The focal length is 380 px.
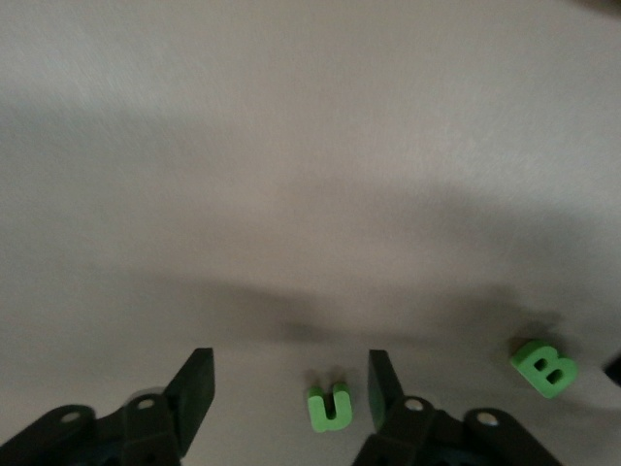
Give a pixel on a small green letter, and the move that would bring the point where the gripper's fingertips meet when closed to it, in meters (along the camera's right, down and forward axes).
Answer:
[330,407], offset (0.020, 0.034, 0.047)

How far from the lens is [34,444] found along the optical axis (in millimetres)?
93

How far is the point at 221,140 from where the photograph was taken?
0.588ft

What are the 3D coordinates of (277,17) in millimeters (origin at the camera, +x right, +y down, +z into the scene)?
(-16, -99, 168)

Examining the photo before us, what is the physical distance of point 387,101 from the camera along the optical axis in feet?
0.583

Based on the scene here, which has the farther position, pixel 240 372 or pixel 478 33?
pixel 240 372

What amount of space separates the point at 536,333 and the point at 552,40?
150mm

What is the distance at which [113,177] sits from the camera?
0.595 feet

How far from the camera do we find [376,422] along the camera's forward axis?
0.440ft

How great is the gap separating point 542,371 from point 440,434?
0.436ft

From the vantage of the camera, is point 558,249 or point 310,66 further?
point 558,249

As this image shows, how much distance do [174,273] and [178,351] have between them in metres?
0.045

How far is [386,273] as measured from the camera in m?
0.196

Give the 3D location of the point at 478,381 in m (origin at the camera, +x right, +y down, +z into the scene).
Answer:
(0.094, 0.082, 0.212)

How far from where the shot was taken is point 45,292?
0.633 feet

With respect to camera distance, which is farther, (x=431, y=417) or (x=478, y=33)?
(x=478, y=33)

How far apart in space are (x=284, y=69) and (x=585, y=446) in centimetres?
27.4

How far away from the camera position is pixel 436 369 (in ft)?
0.688
